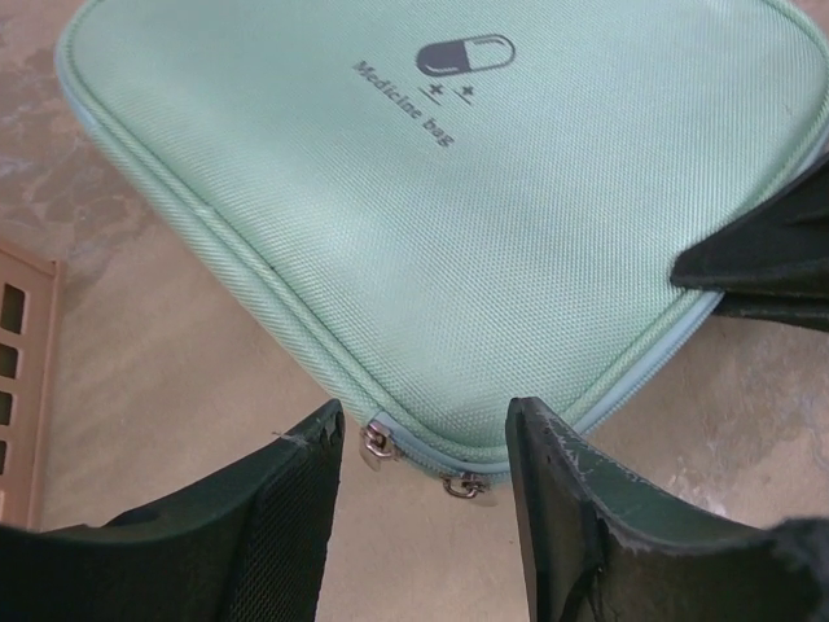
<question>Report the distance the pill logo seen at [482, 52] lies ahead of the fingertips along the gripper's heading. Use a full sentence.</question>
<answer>In the pointing direction, the distance still to close between the jaws and the pill logo seen at [482, 52] is 14.1 centimetres.</answer>
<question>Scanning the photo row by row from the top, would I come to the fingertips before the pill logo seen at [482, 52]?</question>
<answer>No.</answer>
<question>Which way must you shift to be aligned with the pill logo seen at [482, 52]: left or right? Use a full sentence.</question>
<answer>With the gripper as reference, the pill logo seen at [482, 52] sits to the right.</answer>
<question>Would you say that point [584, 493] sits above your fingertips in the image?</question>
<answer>No.</answer>
